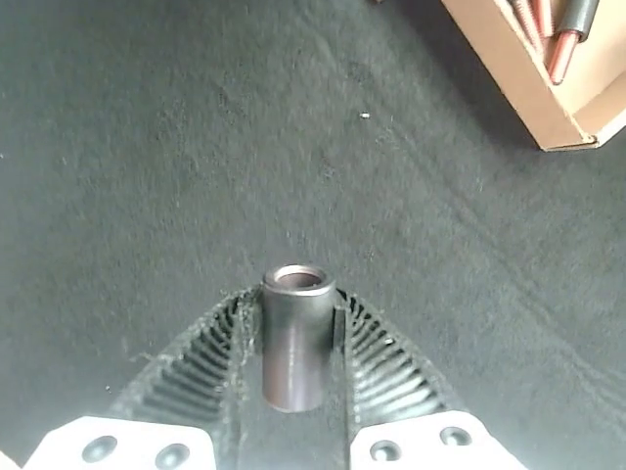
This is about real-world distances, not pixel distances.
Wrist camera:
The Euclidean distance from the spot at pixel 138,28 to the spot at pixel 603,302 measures 12.2 in.
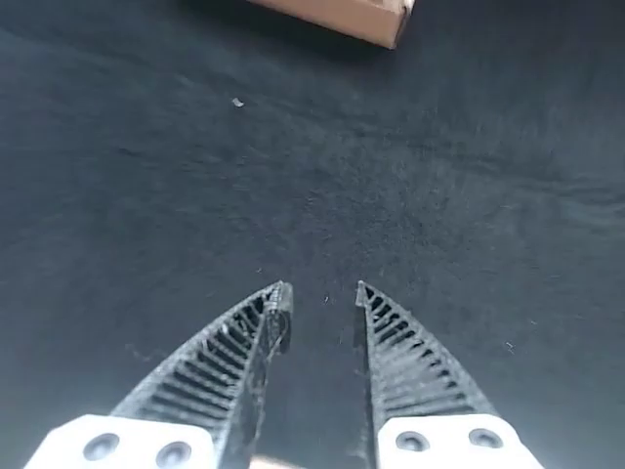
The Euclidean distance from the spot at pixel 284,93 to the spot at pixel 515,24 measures 6.6 in.
